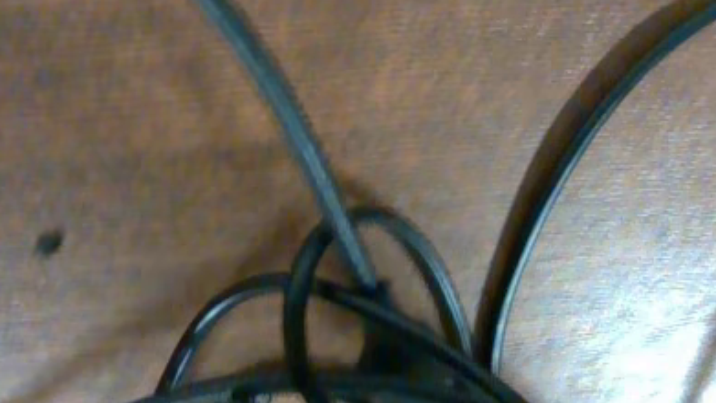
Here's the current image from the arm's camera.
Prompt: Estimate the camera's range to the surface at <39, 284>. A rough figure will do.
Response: Approximately 11 cm

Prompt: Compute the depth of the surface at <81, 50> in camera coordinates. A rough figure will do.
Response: Approximately 10 cm

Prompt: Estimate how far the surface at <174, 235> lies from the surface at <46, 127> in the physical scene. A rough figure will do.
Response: Approximately 3 cm

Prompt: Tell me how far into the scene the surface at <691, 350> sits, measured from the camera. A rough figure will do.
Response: Approximately 12 cm

